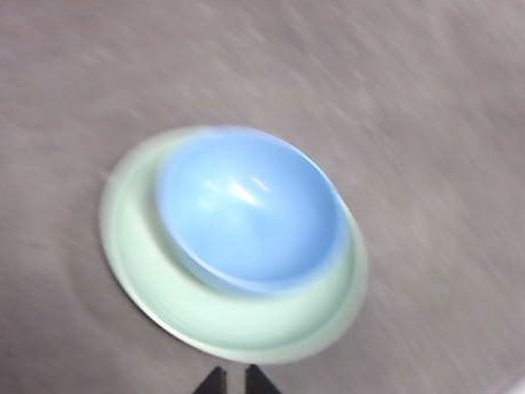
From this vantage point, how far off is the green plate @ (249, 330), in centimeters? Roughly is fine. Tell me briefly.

The green plate @ (249, 330) sits 38 cm from the camera.

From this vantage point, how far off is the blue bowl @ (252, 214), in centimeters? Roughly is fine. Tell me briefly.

The blue bowl @ (252, 214) sits 43 cm from the camera.

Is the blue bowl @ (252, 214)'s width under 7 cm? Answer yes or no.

No

